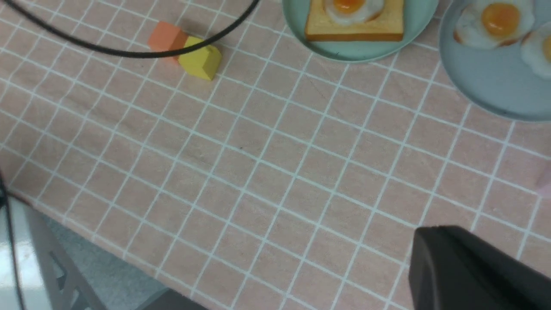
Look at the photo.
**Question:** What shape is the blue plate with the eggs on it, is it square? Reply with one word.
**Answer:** Round

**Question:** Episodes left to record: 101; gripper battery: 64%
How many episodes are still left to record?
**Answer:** 101 episodes

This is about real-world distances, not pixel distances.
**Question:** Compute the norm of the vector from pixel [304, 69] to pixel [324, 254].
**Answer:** about 22.2 cm

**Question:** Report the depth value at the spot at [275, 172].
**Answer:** about 45.4 cm

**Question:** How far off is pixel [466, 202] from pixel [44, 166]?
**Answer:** about 51.6 cm

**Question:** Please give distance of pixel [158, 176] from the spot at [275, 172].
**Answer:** about 14.6 cm

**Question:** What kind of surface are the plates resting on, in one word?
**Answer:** Tiled

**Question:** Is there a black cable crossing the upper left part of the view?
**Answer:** Yes, a black cable curves across the upper left.

